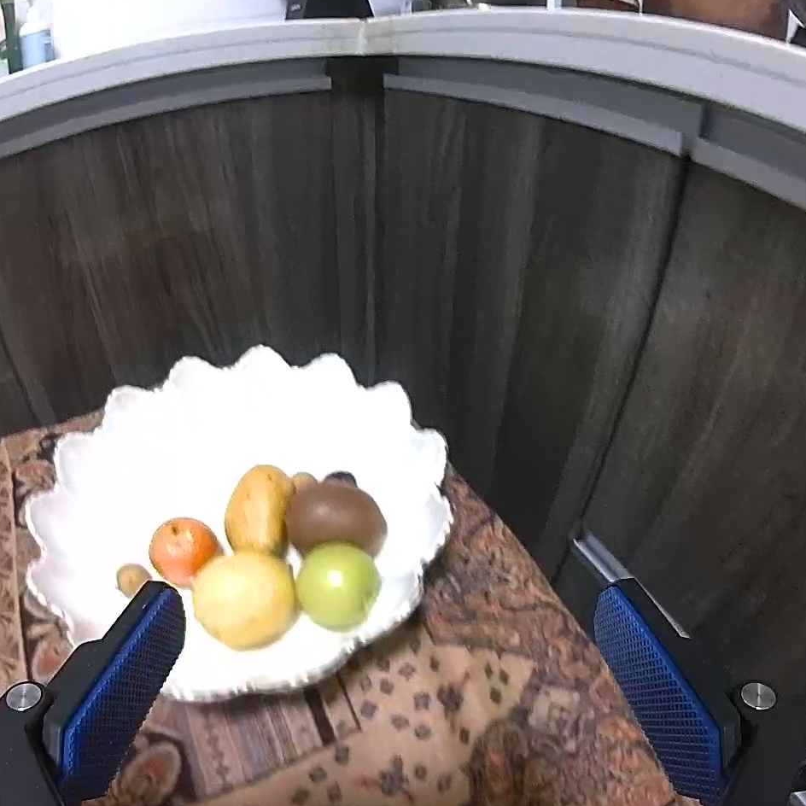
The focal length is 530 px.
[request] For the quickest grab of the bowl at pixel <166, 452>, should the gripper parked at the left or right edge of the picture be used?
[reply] left
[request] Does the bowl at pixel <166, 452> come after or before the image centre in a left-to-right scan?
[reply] before
